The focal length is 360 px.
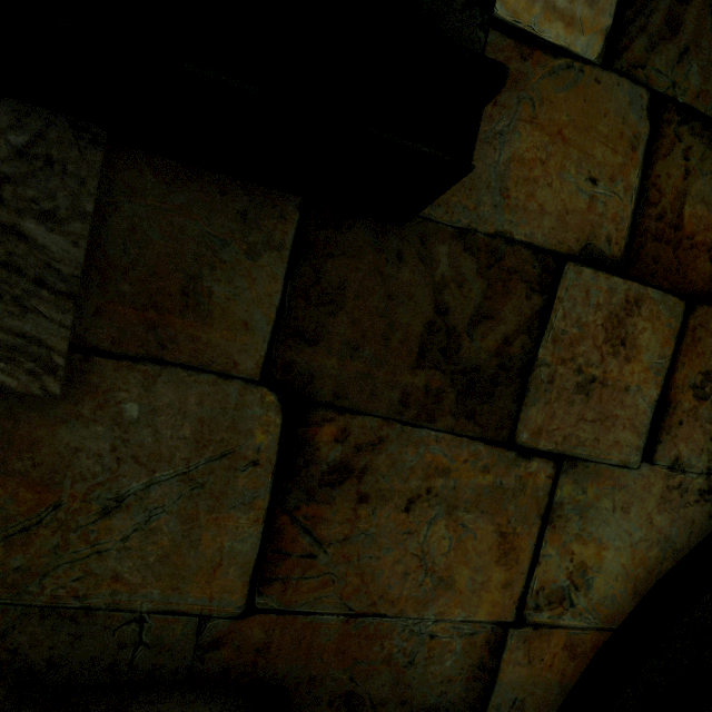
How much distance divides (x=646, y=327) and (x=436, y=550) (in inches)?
44.7

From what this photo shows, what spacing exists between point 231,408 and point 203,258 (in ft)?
1.44

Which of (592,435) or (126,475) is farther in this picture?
(592,435)

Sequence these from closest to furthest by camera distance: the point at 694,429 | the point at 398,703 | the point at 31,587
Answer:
the point at 31,587 < the point at 398,703 < the point at 694,429

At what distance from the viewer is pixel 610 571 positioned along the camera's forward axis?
1.41m

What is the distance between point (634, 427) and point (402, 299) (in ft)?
3.47

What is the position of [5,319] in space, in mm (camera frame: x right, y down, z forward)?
(-839, -86, 851)

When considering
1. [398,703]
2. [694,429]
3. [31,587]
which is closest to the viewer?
[31,587]

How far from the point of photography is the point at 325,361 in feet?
3.62

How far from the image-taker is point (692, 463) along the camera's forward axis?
1.45 metres

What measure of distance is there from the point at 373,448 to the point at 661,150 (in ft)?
4.88

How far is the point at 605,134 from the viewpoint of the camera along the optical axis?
1.24 metres

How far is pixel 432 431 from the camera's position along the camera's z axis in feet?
3.93

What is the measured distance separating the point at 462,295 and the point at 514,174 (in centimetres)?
44

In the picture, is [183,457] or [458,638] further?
[458,638]

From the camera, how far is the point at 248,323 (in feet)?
3.43

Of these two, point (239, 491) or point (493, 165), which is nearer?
point (239, 491)

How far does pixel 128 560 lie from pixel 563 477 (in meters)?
1.47

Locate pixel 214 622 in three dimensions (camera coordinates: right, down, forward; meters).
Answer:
(-0.44, 0.82, 1.10)

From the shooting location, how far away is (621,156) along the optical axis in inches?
49.5

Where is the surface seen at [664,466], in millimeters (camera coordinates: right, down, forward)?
(1230, 441, 1419)

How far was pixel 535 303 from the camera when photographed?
1236 millimetres

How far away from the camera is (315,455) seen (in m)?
1.12
